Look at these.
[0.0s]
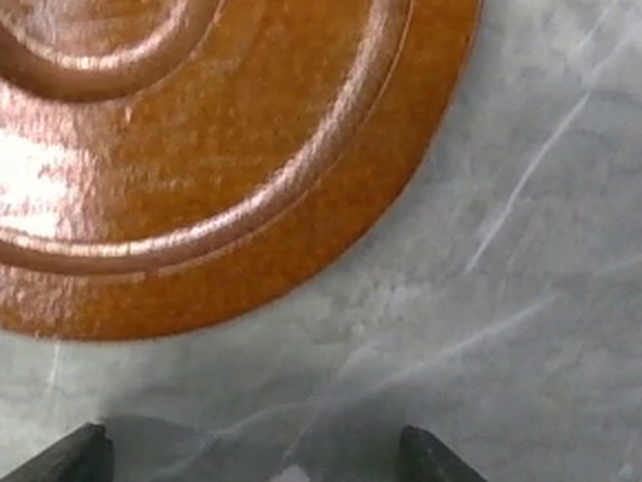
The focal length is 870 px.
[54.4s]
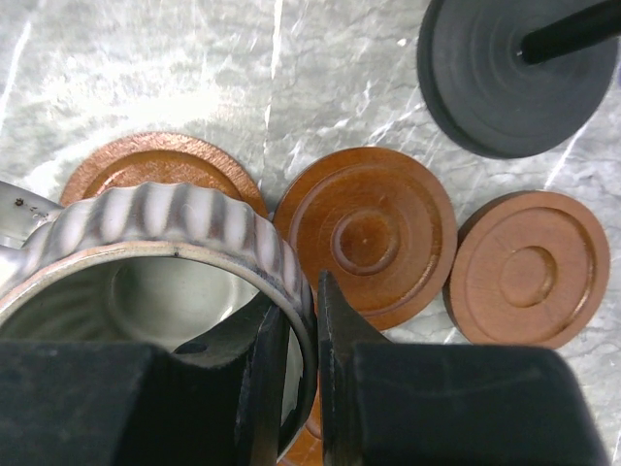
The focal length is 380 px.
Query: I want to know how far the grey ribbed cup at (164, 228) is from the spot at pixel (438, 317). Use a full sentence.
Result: distance from the grey ribbed cup at (164, 228) to the spot at pixel (438, 317) is roughly 197 millimetres
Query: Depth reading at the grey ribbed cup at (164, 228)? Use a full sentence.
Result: The grey ribbed cup at (164, 228) lies at roughly 97 millimetres from the camera.
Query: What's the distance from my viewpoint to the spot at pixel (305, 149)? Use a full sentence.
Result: The z-distance from the camera to the spot at pixel (305, 149) is 215 millimetres.
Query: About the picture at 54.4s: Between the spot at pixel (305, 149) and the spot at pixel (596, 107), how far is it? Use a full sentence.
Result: The 3D distance between the spot at pixel (596, 107) and the spot at pixel (305, 149) comes to 169 millimetres.
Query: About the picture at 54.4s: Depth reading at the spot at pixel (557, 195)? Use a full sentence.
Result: The z-distance from the camera to the spot at pixel (557, 195) is 229 millimetres.
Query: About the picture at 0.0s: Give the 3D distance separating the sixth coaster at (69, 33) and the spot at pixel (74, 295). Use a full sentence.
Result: The 3D distance between the sixth coaster at (69, 33) and the spot at pixel (74, 295) comes to 39 millimetres.
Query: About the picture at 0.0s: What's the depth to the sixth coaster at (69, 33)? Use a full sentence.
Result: The sixth coaster at (69, 33) is at a depth of 128 millimetres.
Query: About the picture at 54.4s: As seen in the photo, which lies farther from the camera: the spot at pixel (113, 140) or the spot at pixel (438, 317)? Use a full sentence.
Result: Comparing how far the spot at pixel (113, 140) and the spot at pixel (438, 317) are from the camera, the farther is the spot at pixel (438, 317).
